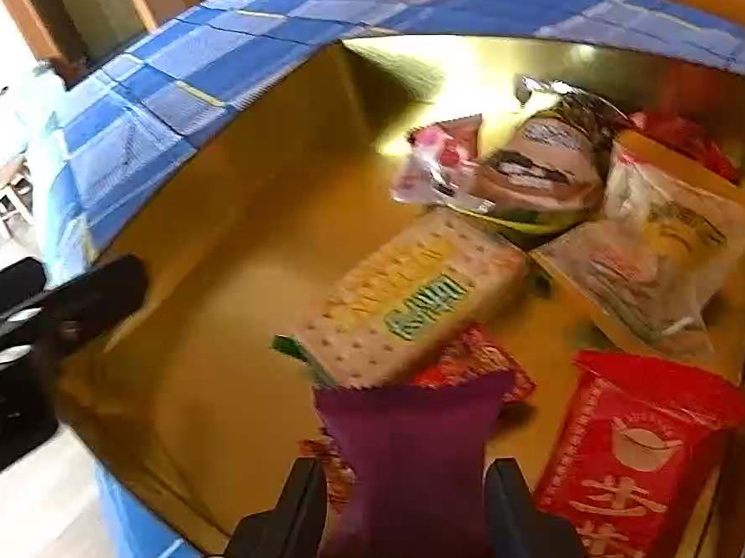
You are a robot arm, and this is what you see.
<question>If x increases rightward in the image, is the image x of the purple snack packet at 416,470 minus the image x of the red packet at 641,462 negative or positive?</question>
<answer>Negative</answer>
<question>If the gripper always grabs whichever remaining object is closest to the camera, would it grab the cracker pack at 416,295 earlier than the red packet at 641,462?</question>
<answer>No</answer>
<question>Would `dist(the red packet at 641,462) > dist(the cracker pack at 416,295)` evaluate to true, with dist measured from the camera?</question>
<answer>No</answer>
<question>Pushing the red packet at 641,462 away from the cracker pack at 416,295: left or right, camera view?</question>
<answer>Right</answer>
